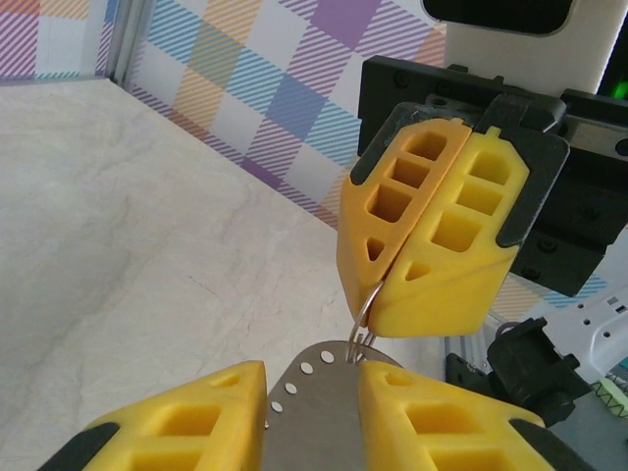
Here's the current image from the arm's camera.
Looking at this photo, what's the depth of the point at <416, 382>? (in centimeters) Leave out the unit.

7.7

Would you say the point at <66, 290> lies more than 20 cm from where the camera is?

Yes.

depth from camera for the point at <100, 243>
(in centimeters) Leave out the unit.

39.6

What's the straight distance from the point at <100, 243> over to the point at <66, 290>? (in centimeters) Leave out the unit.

7.1

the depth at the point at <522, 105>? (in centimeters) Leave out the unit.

11.7

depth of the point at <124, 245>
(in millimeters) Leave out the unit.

411

